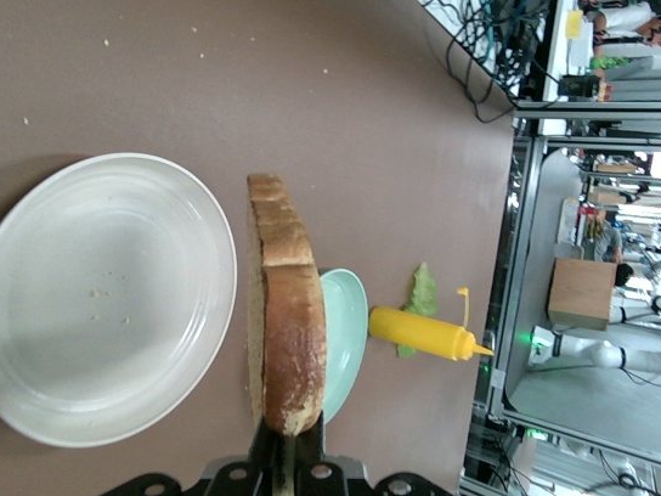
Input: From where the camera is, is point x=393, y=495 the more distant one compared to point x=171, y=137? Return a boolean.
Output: False
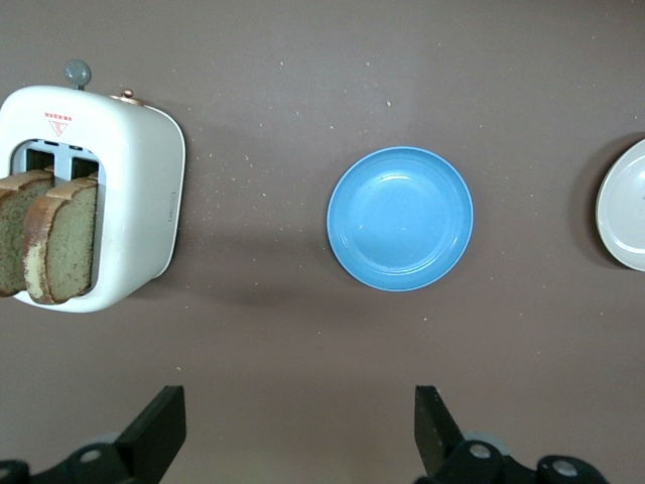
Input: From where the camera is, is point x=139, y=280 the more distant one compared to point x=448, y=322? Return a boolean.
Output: False
